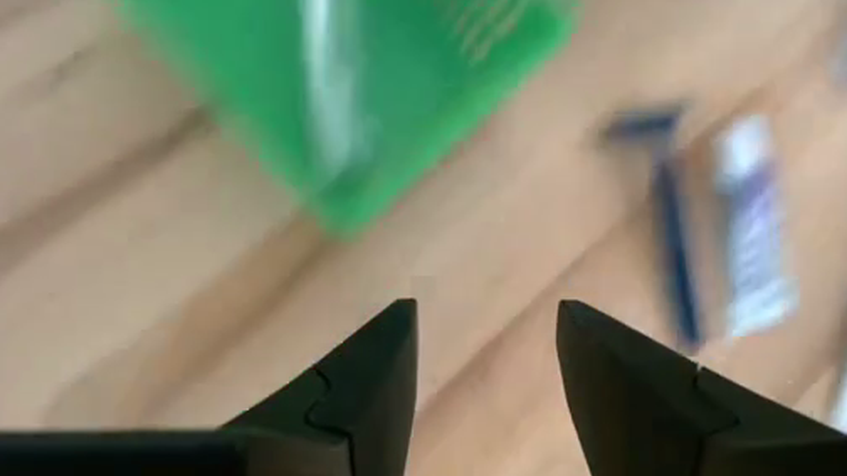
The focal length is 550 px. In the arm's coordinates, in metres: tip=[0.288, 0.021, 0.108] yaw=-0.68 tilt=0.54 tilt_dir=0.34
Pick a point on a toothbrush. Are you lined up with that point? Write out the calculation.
Toothbrush: at (321, 44)
Going straight down, the gripper lands at: (381, 310)
Error right in the picture ≈ -0.027 m
Error up in the picture ≈ 0.107 m
Picture right, in the arm's axes = (cos(yaw), sin(yaw)) = (cos(-0.68), sin(-0.68)) = (0.778, -0.629)
Picture up, in the arm's axes = (-sin(yaw), cos(yaw)) = (0.629, 0.778)
Move = error right * picture right + error up * picture up = -0.027 * (0.778, -0.629) + 0.107 * (0.629, 0.778) = (0.046, 0.100) m
Goal = tip + move = (0.288, 0.021) + (0.046, 0.100) = (0.334, 0.121) m
Length of the move = sqrt(0.046^2 + 0.100^2) = 0.110 m
Lined up (within 0.02 m)? 0.110 >= 0.02, so no
